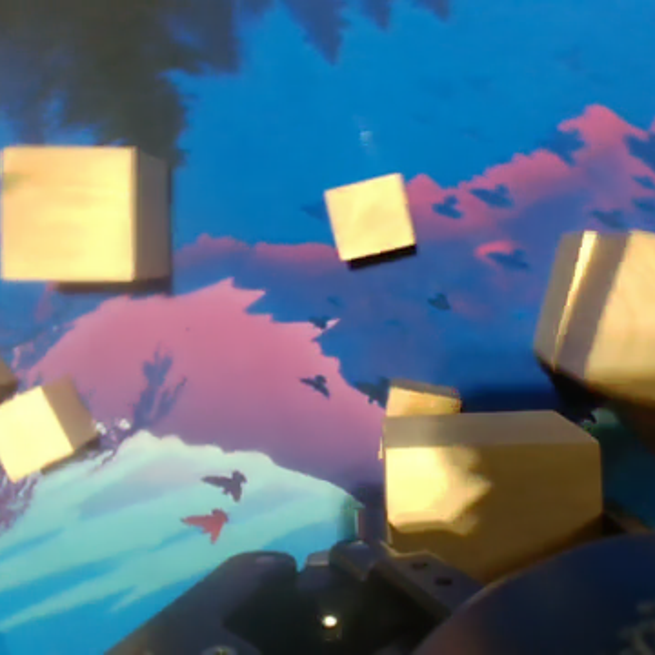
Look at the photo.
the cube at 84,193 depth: 12 inches
